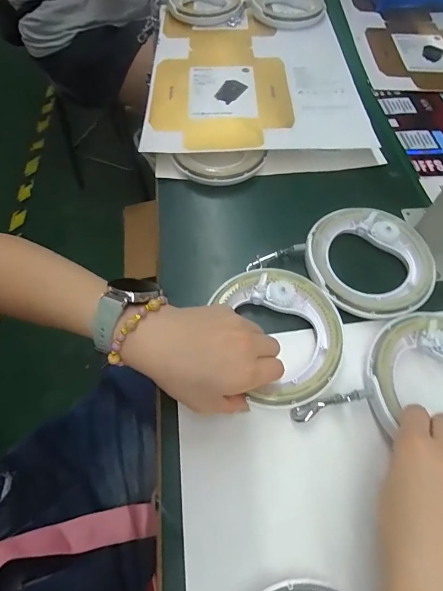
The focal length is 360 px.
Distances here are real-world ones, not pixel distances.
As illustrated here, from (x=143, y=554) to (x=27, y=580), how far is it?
123 mm

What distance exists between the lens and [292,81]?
0.499 m

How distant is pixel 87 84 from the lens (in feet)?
3.189

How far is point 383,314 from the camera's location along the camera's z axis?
0.357 m

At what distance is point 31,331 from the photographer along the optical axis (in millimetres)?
1153

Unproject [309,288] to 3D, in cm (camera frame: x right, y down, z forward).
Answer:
(8.9, -0.9, 36.4)

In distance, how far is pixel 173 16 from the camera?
0.589 metres

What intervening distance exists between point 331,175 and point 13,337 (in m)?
1.083

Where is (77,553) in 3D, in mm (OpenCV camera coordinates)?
(-133, 236, 384)

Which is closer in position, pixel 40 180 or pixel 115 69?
pixel 115 69

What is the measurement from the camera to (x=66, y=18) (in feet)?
2.612

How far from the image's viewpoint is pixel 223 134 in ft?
1.558

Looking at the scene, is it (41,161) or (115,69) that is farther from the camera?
(41,161)

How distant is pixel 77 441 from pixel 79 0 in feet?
3.015

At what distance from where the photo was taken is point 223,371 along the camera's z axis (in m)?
0.277

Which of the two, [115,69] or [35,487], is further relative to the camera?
[115,69]

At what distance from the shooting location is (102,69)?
2.979 feet

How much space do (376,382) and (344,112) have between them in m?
0.367

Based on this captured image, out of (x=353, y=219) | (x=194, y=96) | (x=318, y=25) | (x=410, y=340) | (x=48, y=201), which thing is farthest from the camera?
(x=48, y=201)

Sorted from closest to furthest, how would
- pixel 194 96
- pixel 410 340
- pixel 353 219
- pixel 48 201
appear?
pixel 410 340 → pixel 353 219 → pixel 194 96 → pixel 48 201

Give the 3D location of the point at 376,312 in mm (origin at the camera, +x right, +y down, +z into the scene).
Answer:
(153, 14, 358)

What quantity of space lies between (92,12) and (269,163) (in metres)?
0.706

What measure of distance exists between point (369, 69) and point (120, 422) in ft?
2.204
